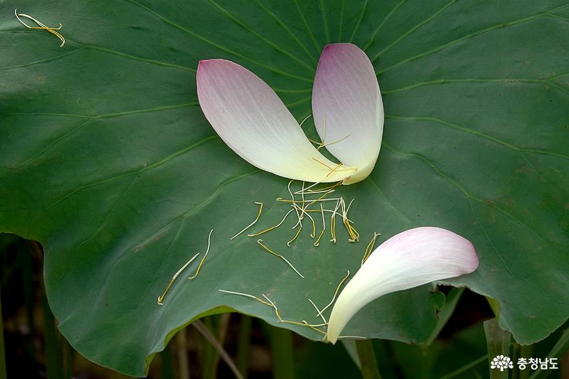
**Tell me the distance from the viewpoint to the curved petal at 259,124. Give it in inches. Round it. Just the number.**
20

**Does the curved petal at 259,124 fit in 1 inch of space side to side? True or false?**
False.

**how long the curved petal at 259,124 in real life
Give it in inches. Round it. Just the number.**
4

